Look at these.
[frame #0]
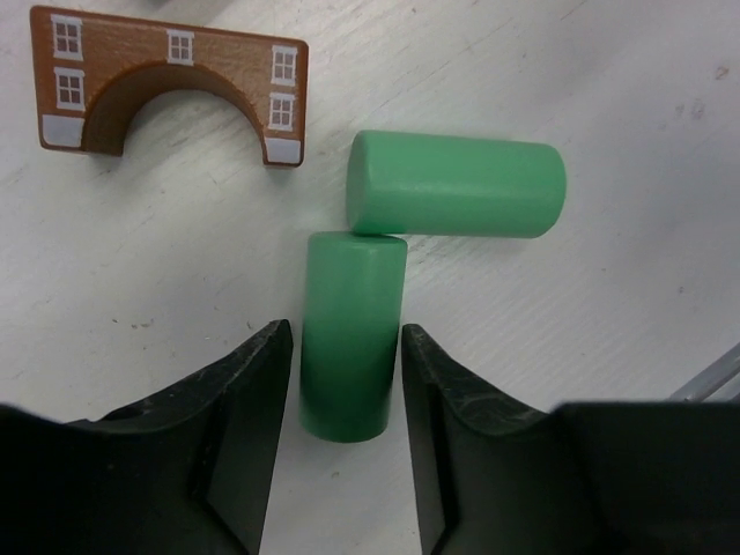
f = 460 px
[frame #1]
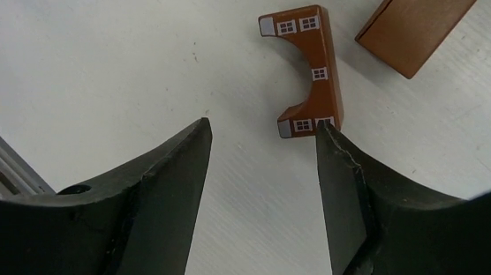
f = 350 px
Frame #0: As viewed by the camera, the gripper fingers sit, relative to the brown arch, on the right.
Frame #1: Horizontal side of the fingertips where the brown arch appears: right
